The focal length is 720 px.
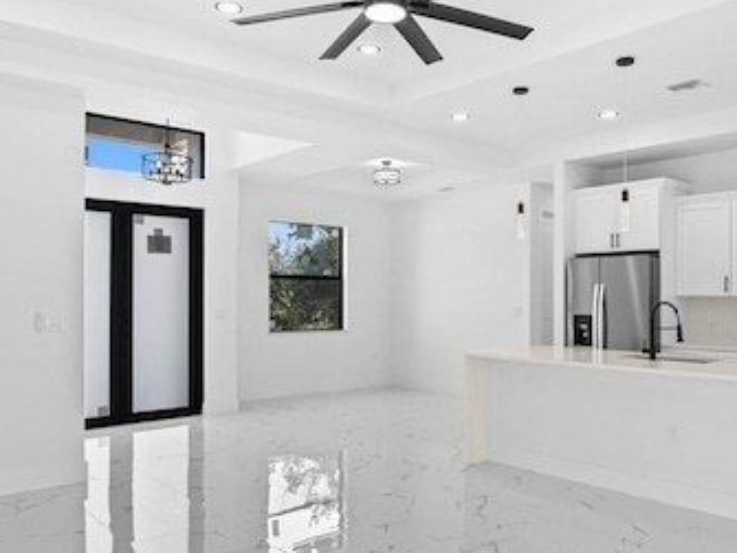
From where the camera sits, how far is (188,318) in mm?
7884

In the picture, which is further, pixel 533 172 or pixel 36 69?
pixel 533 172

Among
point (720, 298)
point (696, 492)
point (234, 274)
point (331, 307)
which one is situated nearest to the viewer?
point (696, 492)

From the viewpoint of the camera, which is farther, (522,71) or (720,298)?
(720,298)

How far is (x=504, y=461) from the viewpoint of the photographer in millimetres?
5299

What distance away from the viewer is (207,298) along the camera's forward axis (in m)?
7.84

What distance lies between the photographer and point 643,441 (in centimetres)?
448

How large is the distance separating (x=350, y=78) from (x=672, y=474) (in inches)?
140

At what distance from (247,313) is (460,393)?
2830 millimetres

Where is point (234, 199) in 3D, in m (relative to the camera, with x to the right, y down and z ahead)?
(-1.48, -0.84, 8.07)

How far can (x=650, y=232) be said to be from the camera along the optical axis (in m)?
6.40

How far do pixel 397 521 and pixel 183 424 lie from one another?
374cm

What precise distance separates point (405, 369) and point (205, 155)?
394cm

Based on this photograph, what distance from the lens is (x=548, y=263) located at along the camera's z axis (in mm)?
8403

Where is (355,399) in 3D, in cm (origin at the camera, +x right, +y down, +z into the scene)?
(-15, 150, 870)

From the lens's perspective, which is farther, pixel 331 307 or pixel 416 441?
pixel 331 307

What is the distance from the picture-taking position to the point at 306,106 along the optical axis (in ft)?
18.2

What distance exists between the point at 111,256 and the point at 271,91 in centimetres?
302

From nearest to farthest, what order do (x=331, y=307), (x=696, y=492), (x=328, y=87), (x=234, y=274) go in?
(x=696, y=492) → (x=328, y=87) → (x=234, y=274) → (x=331, y=307)

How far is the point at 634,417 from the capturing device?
14.9 ft

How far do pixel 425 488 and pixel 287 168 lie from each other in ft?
13.5

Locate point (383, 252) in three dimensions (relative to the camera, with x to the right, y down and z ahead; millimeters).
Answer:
(224, -327, 10015)

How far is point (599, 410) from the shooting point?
4724 millimetres
